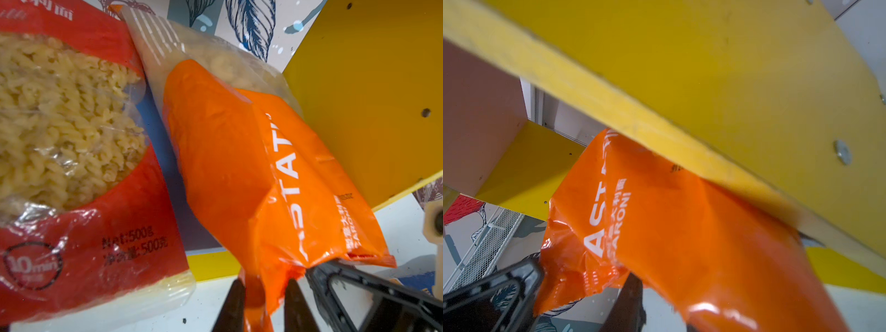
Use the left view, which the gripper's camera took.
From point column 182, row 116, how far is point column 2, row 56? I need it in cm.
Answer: About 9.2 cm.
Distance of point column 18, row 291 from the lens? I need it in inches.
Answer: About 4.7 in.
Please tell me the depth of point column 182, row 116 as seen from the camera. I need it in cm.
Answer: About 14.8 cm.
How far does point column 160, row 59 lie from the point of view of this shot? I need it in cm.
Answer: About 17.8 cm.
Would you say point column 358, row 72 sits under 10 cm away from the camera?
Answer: Nope.
